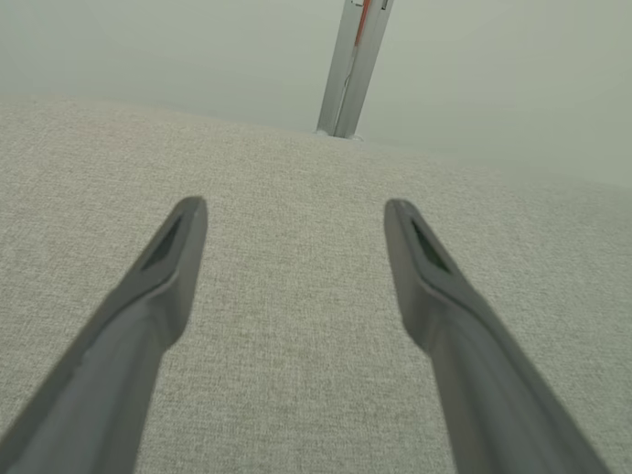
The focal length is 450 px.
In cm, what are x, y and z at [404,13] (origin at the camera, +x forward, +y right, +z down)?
(70.6, 14.5, -36.4)

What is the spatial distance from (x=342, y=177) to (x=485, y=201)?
132mm

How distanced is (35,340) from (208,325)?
0.271 ft

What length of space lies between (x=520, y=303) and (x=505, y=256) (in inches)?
1.92

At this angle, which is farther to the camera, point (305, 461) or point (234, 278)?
point (234, 278)

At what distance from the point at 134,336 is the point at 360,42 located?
745 mm

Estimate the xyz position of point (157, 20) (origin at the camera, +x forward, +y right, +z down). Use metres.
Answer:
(0.663, -0.251, -0.345)

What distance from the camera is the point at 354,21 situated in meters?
0.704

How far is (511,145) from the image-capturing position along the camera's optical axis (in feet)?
2.893

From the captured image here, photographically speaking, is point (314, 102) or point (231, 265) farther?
point (314, 102)

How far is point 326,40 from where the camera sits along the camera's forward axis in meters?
0.717

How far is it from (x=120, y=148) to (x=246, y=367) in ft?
0.759

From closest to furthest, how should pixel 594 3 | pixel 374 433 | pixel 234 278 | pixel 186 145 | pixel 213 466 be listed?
pixel 213 466
pixel 374 433
pixel 234 278
pixel 186 145
pixel 594 3

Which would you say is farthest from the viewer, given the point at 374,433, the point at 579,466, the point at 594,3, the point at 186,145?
the point at 594,3

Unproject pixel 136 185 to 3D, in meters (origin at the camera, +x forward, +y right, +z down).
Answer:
(0.317, -0.131, -0.038)

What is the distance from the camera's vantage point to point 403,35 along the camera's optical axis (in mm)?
727

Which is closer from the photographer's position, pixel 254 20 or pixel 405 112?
pixel 254 20

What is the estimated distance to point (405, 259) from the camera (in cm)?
9.0

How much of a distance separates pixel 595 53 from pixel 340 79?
0.454 meters

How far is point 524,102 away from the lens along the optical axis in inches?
32.55

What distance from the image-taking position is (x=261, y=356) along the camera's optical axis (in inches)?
9.08

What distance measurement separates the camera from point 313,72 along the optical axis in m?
0.746

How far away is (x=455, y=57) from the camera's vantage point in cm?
76.1
